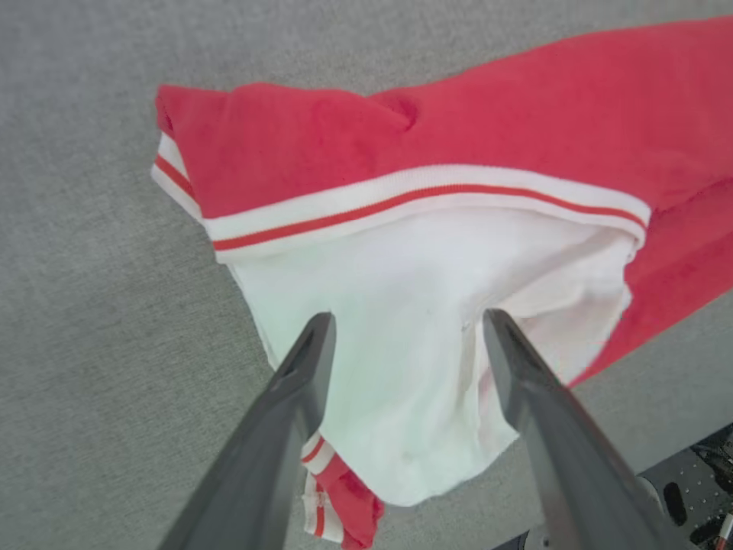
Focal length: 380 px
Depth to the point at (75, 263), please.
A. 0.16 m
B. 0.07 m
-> A
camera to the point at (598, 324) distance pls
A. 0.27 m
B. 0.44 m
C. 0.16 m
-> C
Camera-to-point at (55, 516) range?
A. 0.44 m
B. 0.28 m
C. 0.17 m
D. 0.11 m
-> C
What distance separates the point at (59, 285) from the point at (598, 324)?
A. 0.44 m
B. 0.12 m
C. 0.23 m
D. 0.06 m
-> C
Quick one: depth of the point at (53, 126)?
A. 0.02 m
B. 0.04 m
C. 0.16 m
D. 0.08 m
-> C
